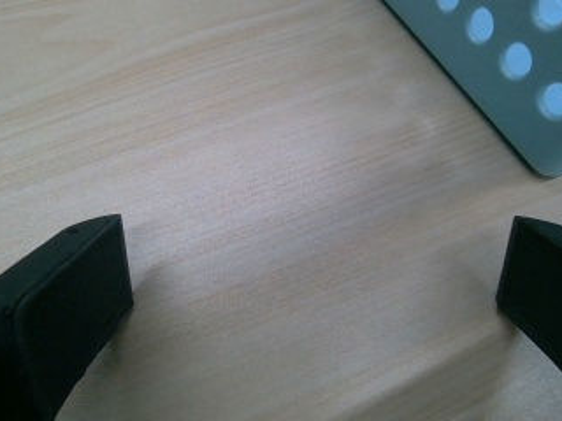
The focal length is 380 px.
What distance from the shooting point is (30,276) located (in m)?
0.060

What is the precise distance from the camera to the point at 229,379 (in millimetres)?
98

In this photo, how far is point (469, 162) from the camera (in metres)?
0.128

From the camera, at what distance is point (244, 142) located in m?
0.128

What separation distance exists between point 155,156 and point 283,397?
8.2 cm

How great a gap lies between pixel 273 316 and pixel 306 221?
30 mm

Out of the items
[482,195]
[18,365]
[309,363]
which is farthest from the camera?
[482,195]

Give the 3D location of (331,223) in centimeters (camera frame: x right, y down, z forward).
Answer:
(1.5, 0.4, 11.7)

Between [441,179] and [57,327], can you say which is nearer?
[57,327]

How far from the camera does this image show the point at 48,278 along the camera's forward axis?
2.37 inches

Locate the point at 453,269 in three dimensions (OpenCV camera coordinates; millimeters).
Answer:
(51, 17, 112)

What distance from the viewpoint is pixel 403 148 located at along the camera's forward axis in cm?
13.0

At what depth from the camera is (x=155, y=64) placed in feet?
0.458

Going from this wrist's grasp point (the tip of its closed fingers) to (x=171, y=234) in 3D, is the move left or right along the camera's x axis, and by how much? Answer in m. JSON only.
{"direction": "left", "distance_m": 0.042}

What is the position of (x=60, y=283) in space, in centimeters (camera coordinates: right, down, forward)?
(-3.6, 1.2, 6.2)

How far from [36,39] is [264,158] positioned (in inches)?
3.96

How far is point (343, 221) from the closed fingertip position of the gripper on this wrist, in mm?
12

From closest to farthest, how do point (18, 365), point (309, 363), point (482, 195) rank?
point (18, 365), point (309, 363), point (482, 195)

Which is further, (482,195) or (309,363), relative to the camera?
(482,195)

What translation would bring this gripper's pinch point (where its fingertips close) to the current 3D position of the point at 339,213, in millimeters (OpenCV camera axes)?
(9, -7, 5)

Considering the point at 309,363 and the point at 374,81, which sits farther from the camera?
the point at 374,81

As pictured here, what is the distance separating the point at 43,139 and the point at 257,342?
95 millimetres

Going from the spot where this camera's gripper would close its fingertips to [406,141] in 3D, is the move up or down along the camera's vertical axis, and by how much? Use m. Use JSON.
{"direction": "up", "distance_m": 0.031}

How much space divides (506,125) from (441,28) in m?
0.042

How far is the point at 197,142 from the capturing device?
0.127 meters

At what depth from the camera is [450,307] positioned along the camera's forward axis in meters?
0.107

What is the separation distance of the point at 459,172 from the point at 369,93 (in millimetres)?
42
